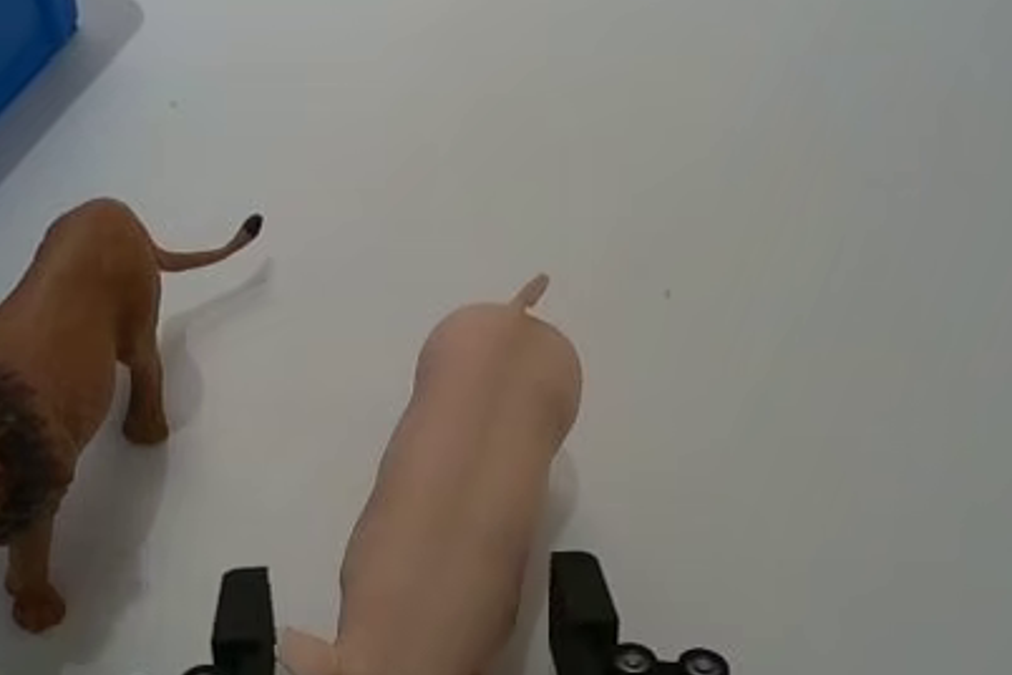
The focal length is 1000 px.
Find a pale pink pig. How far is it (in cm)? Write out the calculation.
Position in the image: (446, 532)
Edges: (359, 522), (523, 579)
Size in pixels = √((523 - 359)² + (579 - 522)²) = 174 px
Actual size ≈ 2.9 cm
Distance = focal length × actual size / size in pixels = 1000 × 2.9 / 174 = 16.7 cm
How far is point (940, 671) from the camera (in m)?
0.18
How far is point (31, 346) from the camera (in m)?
0.16
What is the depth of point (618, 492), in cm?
20.1
